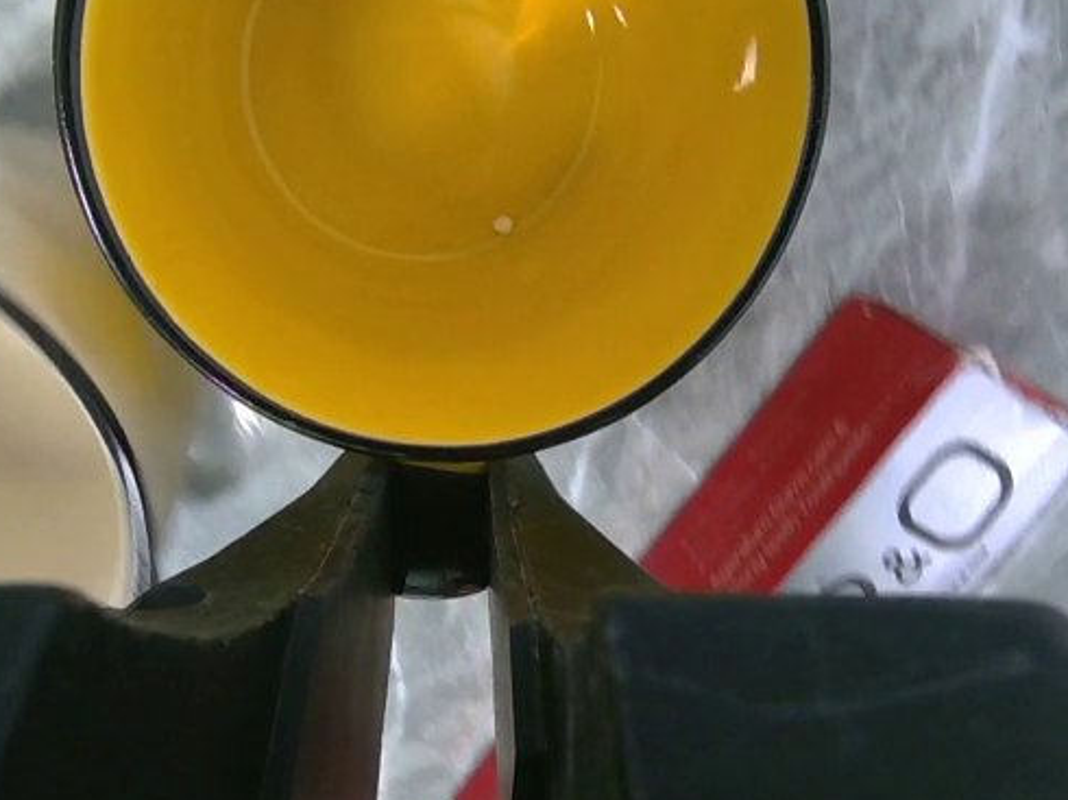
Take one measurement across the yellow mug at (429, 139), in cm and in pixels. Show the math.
Actual size: about 8.8 cm
Opposite edges: (64, 139), (820, 139)
Size in pixels = 820 - 64 = 756 px
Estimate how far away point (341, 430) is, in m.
0.110
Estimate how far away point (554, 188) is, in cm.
16.2
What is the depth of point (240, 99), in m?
0.143
